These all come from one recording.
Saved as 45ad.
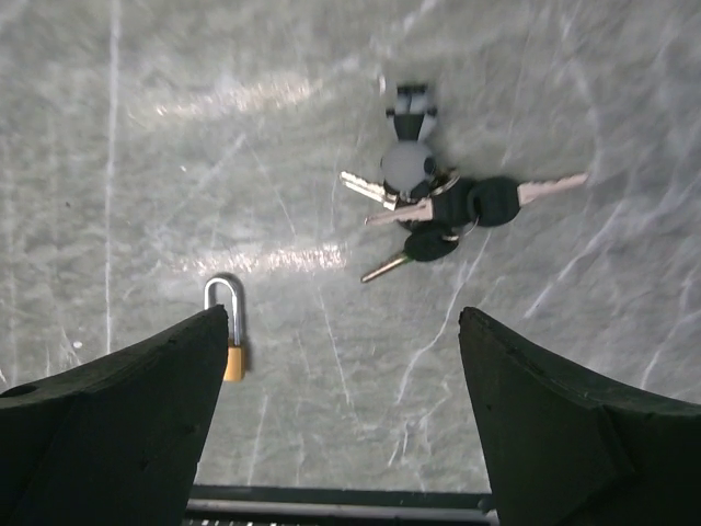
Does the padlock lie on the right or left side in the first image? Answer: Left
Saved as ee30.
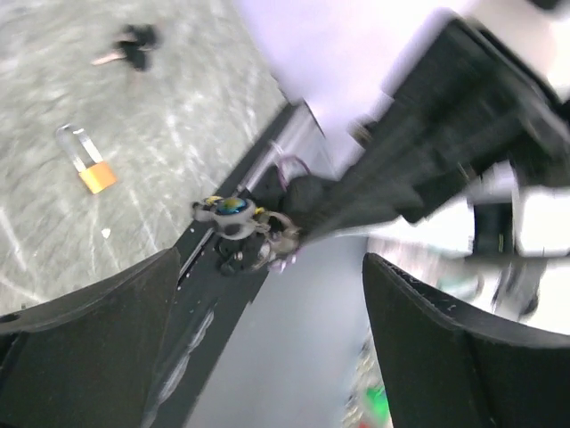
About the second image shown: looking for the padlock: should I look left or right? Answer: Left
